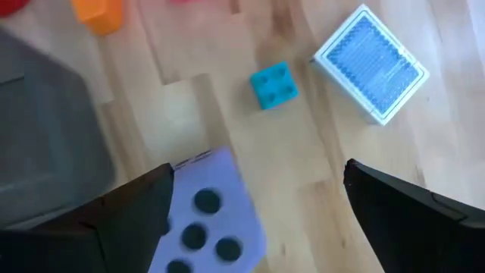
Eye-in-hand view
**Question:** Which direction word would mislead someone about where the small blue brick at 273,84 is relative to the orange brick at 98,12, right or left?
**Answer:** Left

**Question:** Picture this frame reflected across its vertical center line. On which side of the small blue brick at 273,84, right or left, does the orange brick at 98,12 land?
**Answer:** Right

